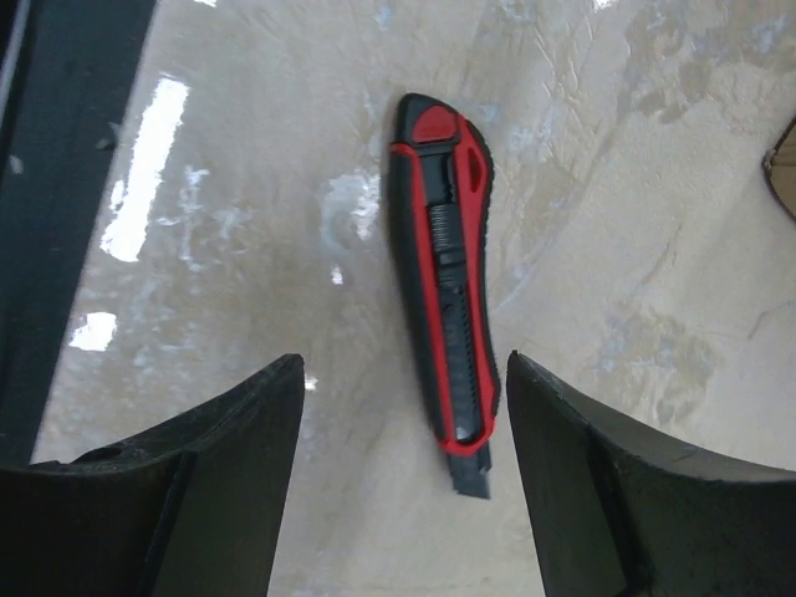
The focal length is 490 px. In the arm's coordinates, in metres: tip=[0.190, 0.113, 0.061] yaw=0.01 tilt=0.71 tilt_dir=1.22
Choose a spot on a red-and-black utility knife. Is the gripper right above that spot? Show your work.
Red-and-black utility knife: pixel (440, 161)
Where the gripper would land: (365, 320)
Error right in the image ≈ 0.026 m
Error up in the image ≈ 0.063 m
Image right, in the arm's axes = (cos(yaw), sin(yaw)) = (cos(0.01), sin(0.01)) = (1.000, 0.010)
Image up, in the arm's axes = (-sin(yaw), cos(yaw)) = (-0.010, 1.000)
Move = error right × image right + error up × image up = 0.026 × (1.000, 0.010) + 0.063 × (-0.010, 1.000) = (0.025, 0.063) m
Goal = tip + move = (0.190, 0.113) + (0.025, 0.063) = (0.215, 0.176) m
Length of the move = √(0.025² + 0.063²) = 0.068 m
Lined up (within 0.02 m)? 0.068 ≥ 0.02, so no
